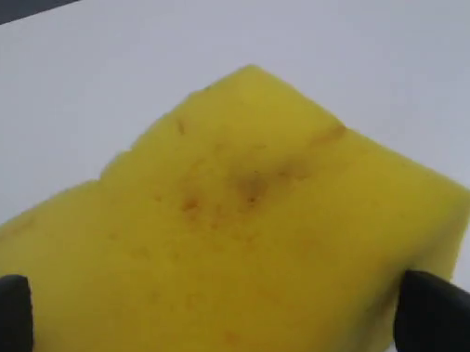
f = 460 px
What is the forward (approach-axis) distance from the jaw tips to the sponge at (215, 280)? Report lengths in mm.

10

